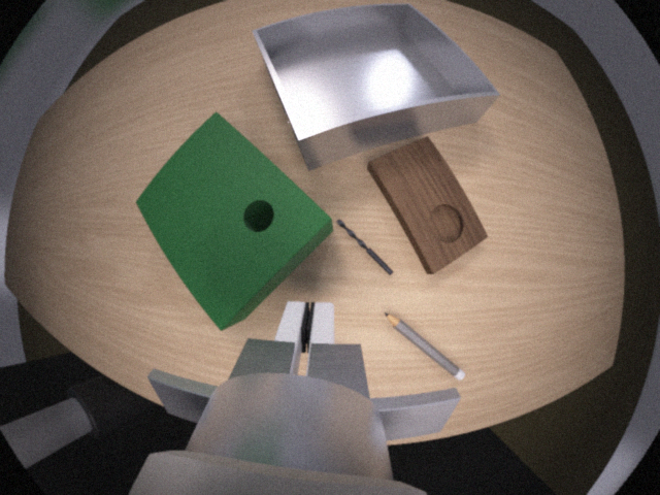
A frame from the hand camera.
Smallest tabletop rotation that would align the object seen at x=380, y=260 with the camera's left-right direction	45 degrees
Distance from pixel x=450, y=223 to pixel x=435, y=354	0.098 meters
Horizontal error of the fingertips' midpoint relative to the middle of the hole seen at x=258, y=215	0.064 meters
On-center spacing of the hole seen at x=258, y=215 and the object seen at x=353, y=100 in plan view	0.165 meters
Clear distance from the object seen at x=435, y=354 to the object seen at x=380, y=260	0.026 meters
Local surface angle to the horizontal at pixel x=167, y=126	0 degrees
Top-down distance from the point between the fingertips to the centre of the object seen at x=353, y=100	0.209 meters
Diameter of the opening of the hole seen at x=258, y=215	0.019 meters
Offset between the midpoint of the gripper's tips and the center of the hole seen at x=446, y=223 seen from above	0.112 meters
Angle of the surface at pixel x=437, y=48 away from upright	0 degrees
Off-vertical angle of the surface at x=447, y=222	90 degrees
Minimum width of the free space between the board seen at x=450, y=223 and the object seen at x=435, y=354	0.038 meters
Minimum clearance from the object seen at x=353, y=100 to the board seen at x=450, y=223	0.008 meters
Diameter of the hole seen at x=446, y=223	0.028 meters
